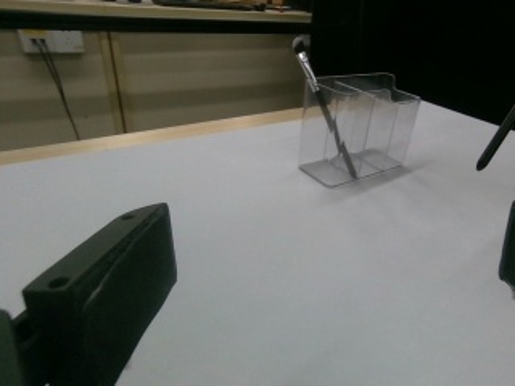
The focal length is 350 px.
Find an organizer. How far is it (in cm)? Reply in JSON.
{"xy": [372, 110], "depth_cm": 34.8}
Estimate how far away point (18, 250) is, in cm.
24.6
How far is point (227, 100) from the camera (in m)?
1.659
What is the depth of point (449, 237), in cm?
31.3
